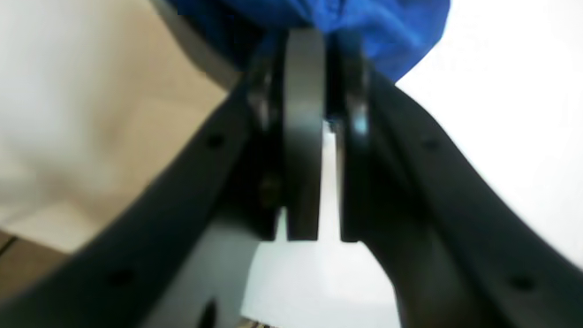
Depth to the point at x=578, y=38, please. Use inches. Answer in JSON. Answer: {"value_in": 8}
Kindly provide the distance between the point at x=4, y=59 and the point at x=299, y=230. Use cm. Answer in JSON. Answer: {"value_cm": 17}
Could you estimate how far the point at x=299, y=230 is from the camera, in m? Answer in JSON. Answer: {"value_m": 0.10}
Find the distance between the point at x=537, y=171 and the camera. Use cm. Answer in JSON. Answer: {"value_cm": 21}
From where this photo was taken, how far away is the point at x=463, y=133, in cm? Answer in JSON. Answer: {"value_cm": 20}
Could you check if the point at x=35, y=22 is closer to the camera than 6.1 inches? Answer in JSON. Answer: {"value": false}
